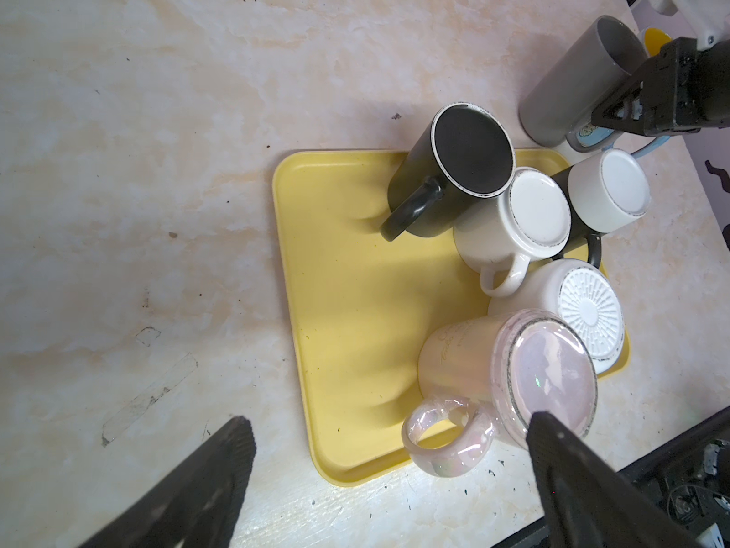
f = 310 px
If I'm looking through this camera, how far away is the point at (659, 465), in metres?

0.334

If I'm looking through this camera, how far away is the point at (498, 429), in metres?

0.188

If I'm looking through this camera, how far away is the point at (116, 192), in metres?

0.257

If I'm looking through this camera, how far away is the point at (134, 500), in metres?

0.224

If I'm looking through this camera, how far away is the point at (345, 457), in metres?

0.257

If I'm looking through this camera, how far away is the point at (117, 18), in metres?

0.284

